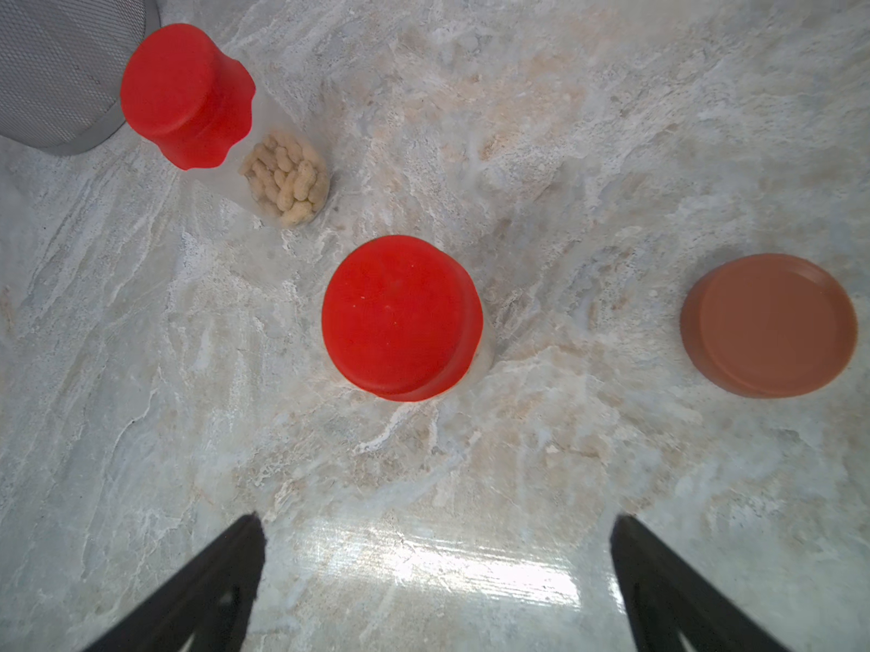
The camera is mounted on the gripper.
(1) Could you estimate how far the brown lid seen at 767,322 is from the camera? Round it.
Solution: About 22 cm
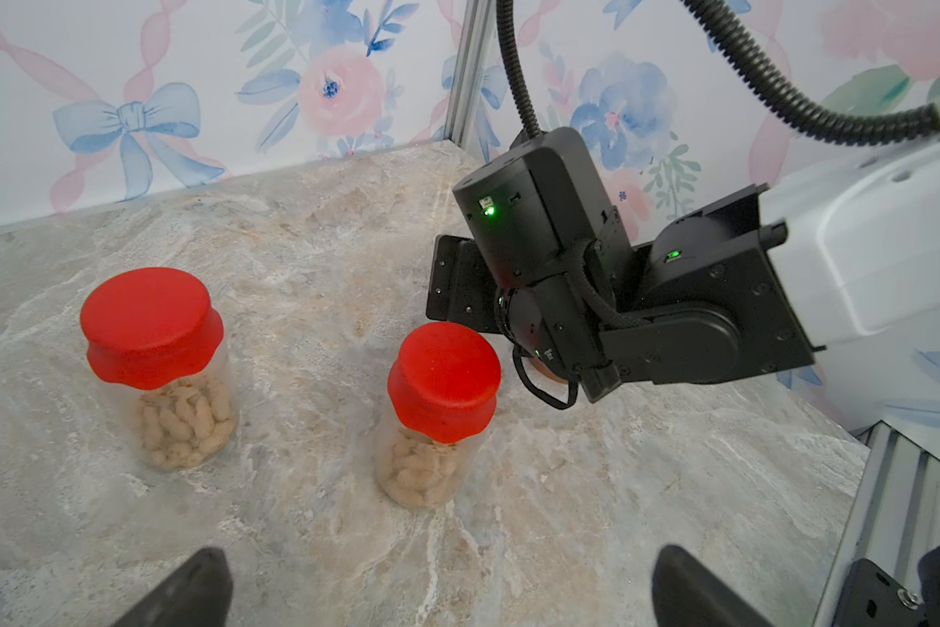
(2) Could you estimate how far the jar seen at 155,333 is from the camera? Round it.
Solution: About 24 cm
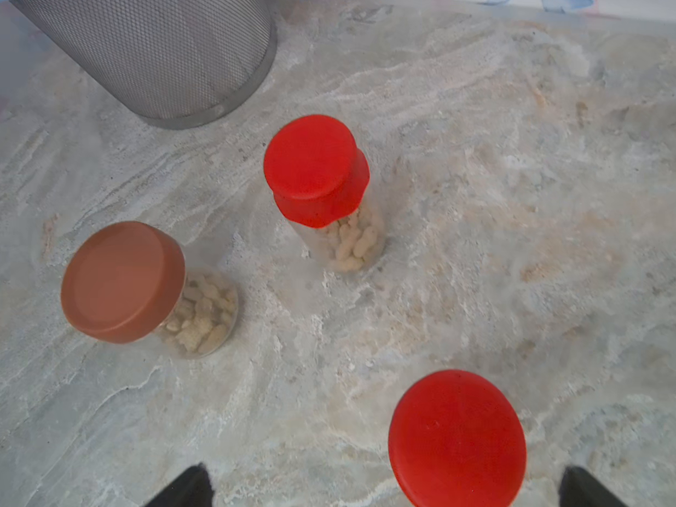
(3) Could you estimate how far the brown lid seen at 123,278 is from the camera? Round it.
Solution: About 26 cm
